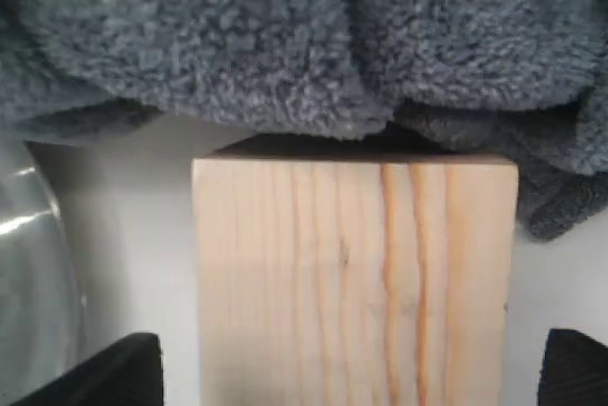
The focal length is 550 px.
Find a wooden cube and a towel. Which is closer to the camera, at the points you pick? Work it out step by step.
Wooden cube: at (356, 310), depth ~ 13.9 cm
Towel: at (350, 68), depth ~ 10.5 cm
Compare the depths: 10.5 < 13.9
Closer: towel
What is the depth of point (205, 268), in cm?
13.7
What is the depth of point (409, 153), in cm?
14.1
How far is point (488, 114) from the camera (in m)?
0.14
